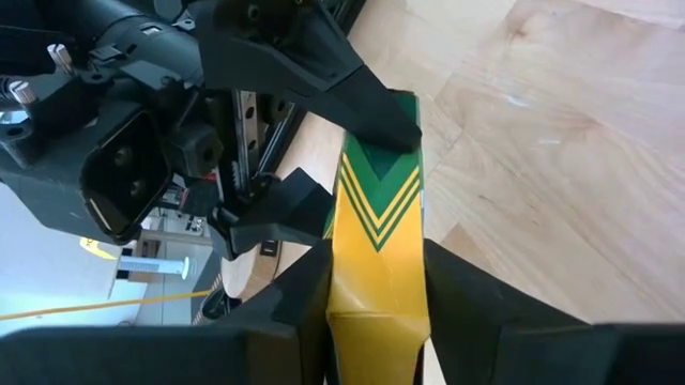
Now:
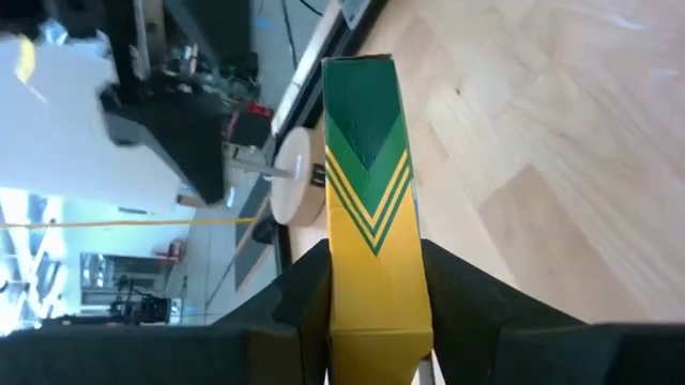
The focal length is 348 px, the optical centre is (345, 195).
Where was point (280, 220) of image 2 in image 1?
[232, 294]
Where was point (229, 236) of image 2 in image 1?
[184, 312]
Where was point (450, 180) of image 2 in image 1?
hidden
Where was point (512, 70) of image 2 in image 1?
[434, 140]
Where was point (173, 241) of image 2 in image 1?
[120, 323]
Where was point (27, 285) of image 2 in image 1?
out of view
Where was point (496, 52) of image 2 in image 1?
hidden
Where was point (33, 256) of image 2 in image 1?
out of view
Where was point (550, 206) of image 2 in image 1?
[480, 264]
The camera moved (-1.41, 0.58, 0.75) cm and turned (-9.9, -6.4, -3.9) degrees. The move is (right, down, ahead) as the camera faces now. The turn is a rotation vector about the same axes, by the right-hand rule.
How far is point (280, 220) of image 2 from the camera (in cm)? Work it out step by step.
In image 1: (232, 294)
Lens distortion: small
With the camera's turn undone = (232, 294) rotated by (9.9, 6.4, 3.9) degrees = (272, 223)
Shift in x = 272 − 280 = -8 px, too small to triangulate
Estimated depth ≈ 48.7 cm
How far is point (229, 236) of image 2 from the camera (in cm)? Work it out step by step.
In image 1: (184, 312)
Lens distortion: small
With the camera's turn undone = (184, 312) rotated by (9.9, 6.4, 3.9) degrees = (229, 236)
Shift in x = 229 − 229 = 0 px, too small to triangulate
Estimated depth ≈ 421.5 cm
